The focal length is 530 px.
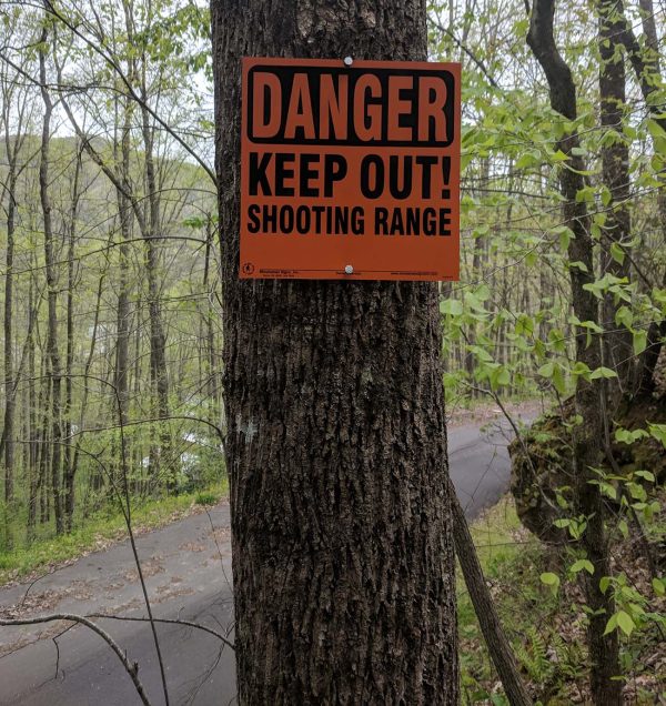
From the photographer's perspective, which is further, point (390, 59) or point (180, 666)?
point (180, 666)

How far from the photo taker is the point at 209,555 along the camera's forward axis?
7504 millimetres

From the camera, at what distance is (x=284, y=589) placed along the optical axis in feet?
3.73

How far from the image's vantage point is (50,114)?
12.7m

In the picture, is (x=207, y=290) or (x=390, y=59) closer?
(x=390, y=59)

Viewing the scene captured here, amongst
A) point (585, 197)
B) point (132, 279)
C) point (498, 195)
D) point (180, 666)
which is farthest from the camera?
point (132, 279)

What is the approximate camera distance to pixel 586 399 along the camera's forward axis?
10.1 ft

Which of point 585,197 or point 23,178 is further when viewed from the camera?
point 23,178

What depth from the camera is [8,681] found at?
481 centimetres

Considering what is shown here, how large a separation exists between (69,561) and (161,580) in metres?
2.04

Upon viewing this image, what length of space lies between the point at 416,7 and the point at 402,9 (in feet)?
0.18

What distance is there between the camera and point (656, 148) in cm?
213

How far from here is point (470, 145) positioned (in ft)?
8.07

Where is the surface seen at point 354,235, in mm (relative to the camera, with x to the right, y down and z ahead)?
(48, -260, 1182)

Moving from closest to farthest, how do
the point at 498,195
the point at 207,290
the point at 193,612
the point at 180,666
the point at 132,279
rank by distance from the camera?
the point at 498,195 < the point at 207,290 < the point at 180,666 < the point at 193,612 < the point at 132,279

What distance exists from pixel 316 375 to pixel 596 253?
5487 mm

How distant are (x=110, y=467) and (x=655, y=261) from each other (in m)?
11.1

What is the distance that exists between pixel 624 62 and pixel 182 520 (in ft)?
28.5

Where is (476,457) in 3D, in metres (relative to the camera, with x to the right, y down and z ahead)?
(2.96, 2.16, 10.98)

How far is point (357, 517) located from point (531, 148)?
1.92 meters

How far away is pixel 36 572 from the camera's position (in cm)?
771

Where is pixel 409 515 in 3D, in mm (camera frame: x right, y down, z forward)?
(165, 353, 1158)

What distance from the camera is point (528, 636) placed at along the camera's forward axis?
4.44m
